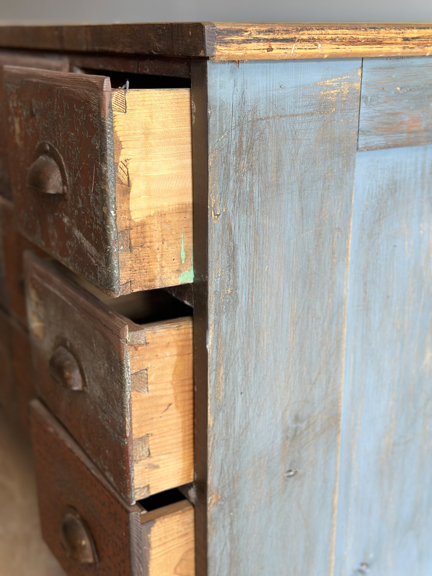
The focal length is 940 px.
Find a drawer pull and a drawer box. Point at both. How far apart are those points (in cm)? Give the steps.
Drawer pull: pixel (47, 171), depth ~ 87.8 cm
Drawer box: pixel (113, 382), depth ~ 86.8 cm
Difference across the image ~ 20.7 cm
Depth difference = 87.8 - 86.8 = 1.0 cm
Distance = sqrt(difference across the image**2 + depth difference**2) = sqrt(20.7**2 + 1.0**2) = 20.7 cm
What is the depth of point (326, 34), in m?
0.810
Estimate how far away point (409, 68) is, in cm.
88.9
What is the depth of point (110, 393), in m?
0.880
